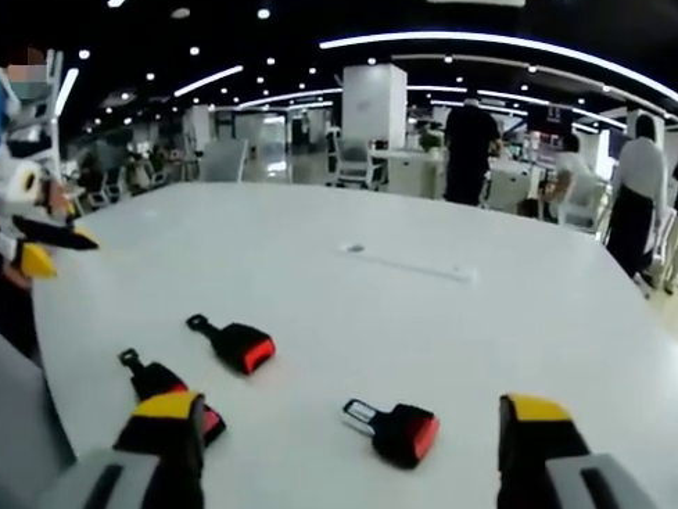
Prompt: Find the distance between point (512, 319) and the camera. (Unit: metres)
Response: about 0.382 m

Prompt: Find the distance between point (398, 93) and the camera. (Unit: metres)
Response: about 4.531 m

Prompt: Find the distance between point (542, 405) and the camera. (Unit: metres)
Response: about 0.079 m

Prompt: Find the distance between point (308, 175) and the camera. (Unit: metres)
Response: about 5.273 m

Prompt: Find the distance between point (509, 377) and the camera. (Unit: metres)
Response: about 0.279 m

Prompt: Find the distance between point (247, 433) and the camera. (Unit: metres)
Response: about 0.227 m

